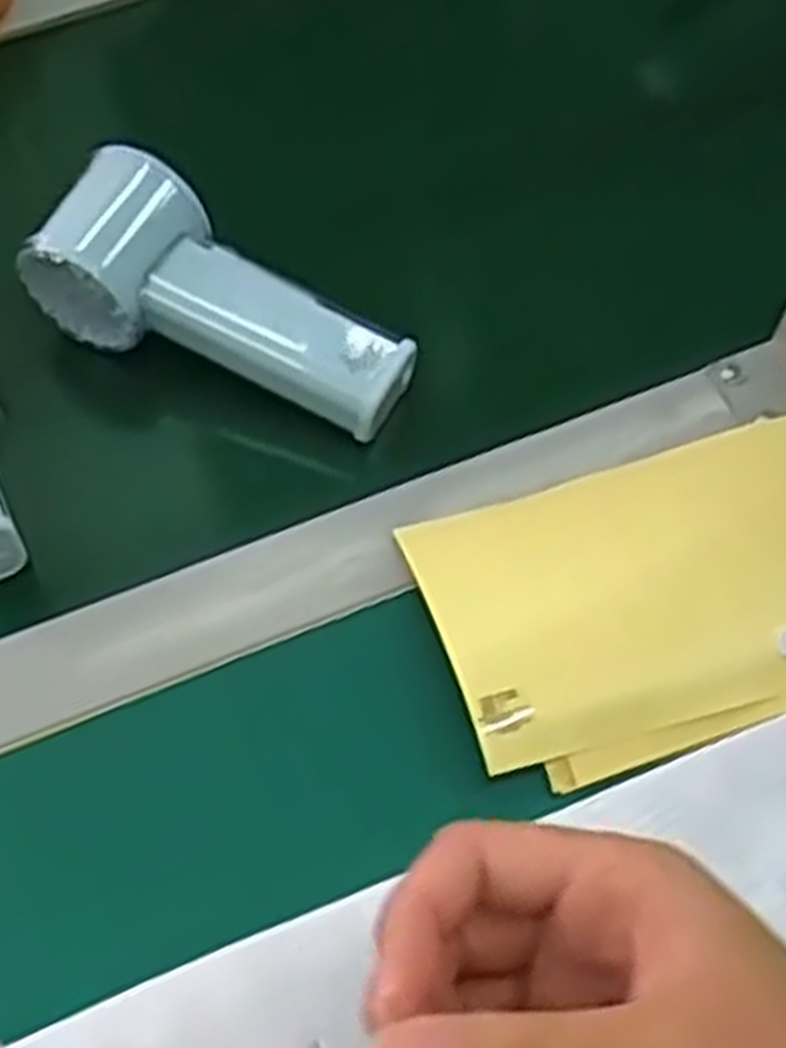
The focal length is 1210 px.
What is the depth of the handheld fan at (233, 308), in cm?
46.1
